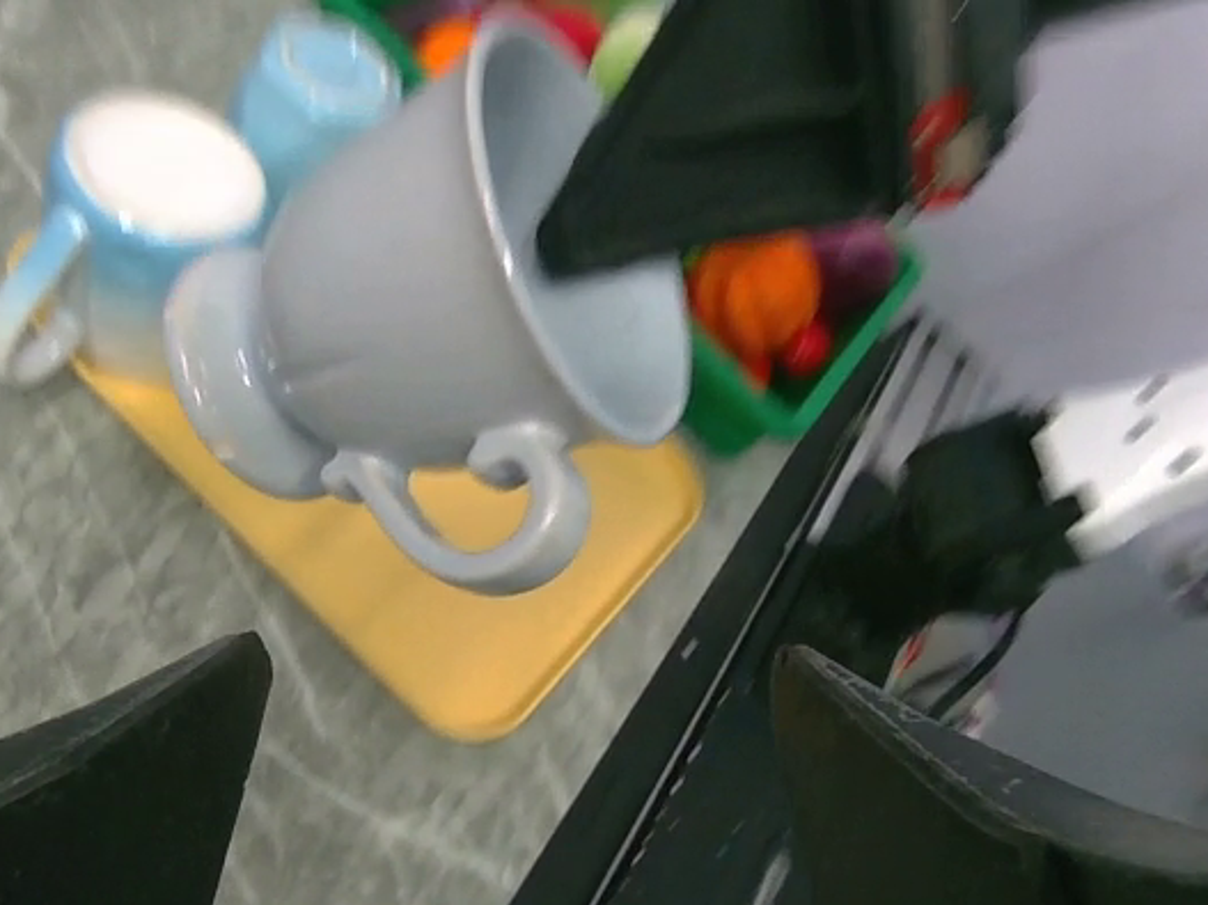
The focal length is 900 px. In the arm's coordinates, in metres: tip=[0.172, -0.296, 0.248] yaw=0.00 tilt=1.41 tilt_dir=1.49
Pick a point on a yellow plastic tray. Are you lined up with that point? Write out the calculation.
Yellow plastic tray: pixel (471, 663)
Spot straight below the gripper: (278, 881)
Offset right in the image ~ 0.070 m
Offset up in the image ~ 0.100 m
Image right, in the arm's axes = (cos(yaw), sin(yaw)) = (cos(0.00), sin(0.00)) = (1.000, 0.000)
Image up, in the arm's axes = (-sin(yaw), cos(yaw)) = (0.000, 1.000)
Move = offset right * image right + offset up * image up = 0.070 * (1.000, 0.000) + 0.100 * (0.000, 1.000) = (0.070, 0.100) m
New position = tip + move = (0.172, -0.296) + (0.070, 0.100) = (0.242, -0.196) m
Length of the move = sqrt(0.070**2 + 0.100**2) = 0.122 m
Lined up (within 0.02 m)? 0.122 >= 0.02, so no
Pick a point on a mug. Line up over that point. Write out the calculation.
Mug: pixel (154, 184)
Spot straight below the gripper: (278, 881)
Offset right in the image ~ -0.098 m
Offset up in the image ~ 0.227 m
Image right, in the arm's axes = (cos(yaw), sin(yaw)) = (cos(0.00), sin(0.00)) = (1.000, 0.000)
Image up, in the arm's axes = (-sin(yaw), cos(yaw)) = (0.000, 1.000)
Move = offset right * image right + offset up * image up = -0.098 * (1.000, 0.000) + 0.227 * (0.000, 1.000) = (-0.098, 0.227) m
New position = tip + move = (0.172, -0.296) + (-0.098, 0.227) = (0.074, -0.069) m
Length of the move = sqrt((-0.098)**2 + 0.227**2) = 0.247 m
Already lined up (within 0.02 m)? 0.247 >= 0.02, so no
